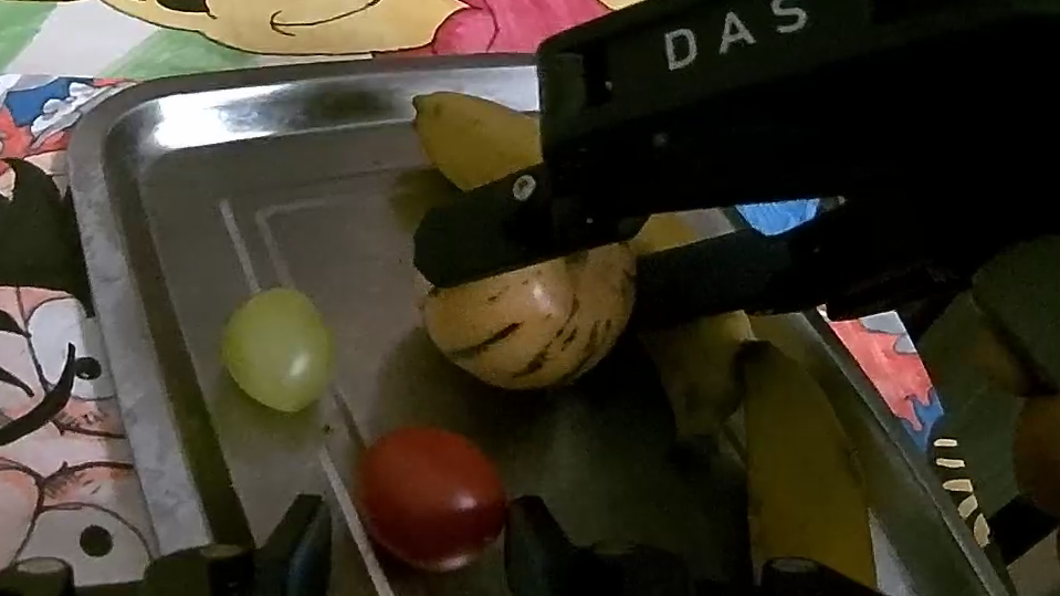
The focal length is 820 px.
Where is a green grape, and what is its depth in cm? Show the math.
Position in the image: (276, 348)
Opposite edges: (274, 411), (280, 288)
Size in pixels = √((280 - 274)² + (411 - 288)²) = 123 px
Actual size ≈ 2.8 cm
Distance from the camera = focal length · actual size / size in pixels = 820 · 2.8 / 123 = 18.7 cm
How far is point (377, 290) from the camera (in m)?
0.22
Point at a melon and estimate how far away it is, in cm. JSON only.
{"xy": [528, 326], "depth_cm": 17.4}
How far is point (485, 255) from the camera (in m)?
0.17
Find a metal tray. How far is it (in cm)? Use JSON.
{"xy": [147, 260], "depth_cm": 20.6}
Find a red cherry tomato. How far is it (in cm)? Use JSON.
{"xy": [431, 511], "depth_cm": 16.0}
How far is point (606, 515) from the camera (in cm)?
19.3
